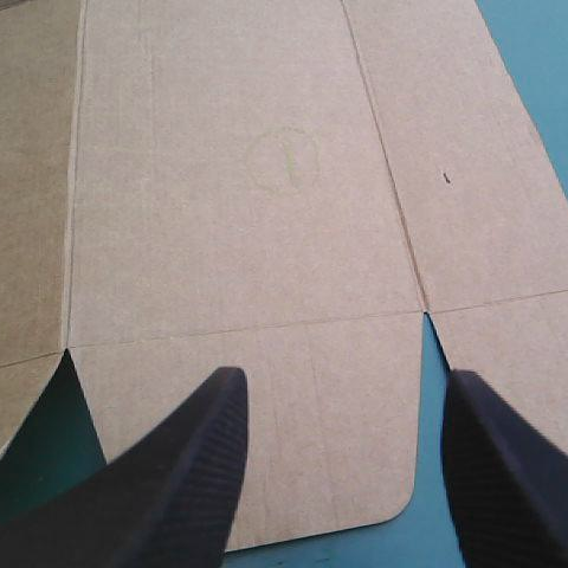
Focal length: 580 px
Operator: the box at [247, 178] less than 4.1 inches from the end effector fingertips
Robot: No.
